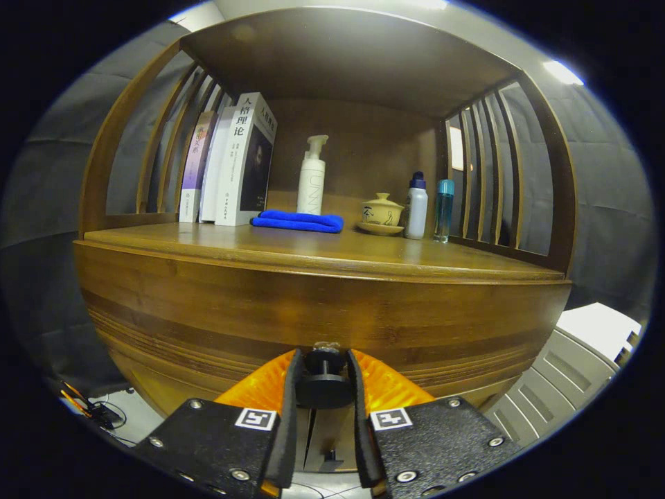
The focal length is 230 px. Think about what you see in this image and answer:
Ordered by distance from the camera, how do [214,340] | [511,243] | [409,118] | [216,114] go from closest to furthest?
[214,340] → [511,243] → [216,114] → [409,118]

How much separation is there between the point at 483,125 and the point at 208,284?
1.703 feet

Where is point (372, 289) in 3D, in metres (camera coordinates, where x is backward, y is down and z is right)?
(-0.133, 0.027, 0.024)

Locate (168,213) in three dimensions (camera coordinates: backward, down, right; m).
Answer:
(-0.297, -0.071, -0.266)

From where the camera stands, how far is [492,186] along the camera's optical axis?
31.1cm

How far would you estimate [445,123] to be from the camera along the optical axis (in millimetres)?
433

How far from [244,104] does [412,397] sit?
0.437m

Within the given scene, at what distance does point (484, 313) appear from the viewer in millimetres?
139

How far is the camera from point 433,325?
138 mm

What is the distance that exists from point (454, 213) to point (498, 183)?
162 millimetres

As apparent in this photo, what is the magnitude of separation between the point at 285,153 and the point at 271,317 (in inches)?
17.51

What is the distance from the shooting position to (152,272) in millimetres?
126

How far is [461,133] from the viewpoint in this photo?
374 mm

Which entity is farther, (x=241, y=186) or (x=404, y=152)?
(x=404, y=152)

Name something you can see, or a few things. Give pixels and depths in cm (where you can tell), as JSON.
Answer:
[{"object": "white crate", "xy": [574, 360]}, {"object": "white pump bottle", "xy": [312, 177], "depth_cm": 37.3}, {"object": "countertop", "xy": [304, 253]}, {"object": "saucer", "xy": [381, 229], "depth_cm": 38.4}, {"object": "teal bottle", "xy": [443, 209], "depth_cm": 41.2}, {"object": "folded blue cloth", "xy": [297, 222], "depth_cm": 34.1}]

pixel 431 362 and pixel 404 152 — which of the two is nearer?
pixel 431 362

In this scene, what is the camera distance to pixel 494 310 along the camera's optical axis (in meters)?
0.140

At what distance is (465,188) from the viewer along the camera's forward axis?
387 millimetres
